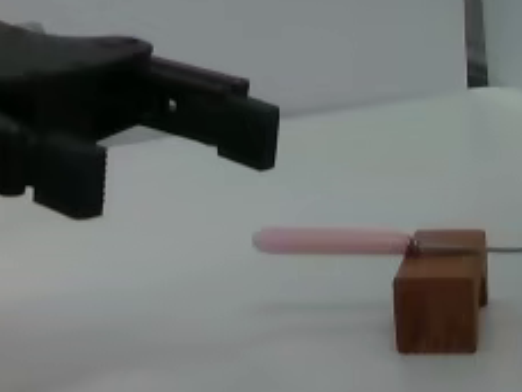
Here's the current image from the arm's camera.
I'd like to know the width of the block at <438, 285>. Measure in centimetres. 3.5 cm
